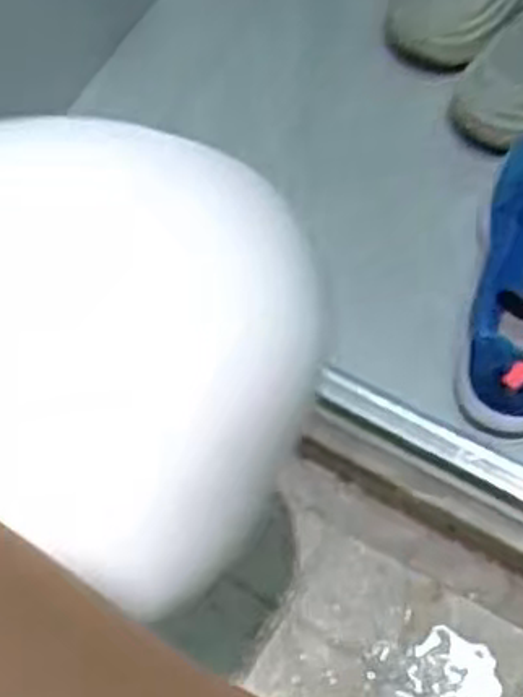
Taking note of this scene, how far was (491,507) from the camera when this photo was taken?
852mm

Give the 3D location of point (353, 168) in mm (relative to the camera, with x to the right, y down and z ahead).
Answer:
(83, -161, 1065)

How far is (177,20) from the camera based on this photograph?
1.052 m

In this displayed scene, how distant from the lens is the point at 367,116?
1.068 meters

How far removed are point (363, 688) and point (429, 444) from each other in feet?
0.625

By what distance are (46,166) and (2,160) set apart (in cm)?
1.5

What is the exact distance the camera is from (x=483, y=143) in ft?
3.425

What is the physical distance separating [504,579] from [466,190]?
1.193ft

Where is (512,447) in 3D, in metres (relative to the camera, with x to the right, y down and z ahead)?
(0.201, 0.081, 0.905)

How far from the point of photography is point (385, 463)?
876 mm

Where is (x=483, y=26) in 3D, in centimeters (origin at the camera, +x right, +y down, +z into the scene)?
(19.4, -27.8, 104.6)

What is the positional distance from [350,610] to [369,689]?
6.3 centimetres

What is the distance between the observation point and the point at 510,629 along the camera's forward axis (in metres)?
0.848

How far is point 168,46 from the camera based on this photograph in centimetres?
105.2

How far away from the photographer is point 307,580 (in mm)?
862

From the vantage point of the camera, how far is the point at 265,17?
106.4cm
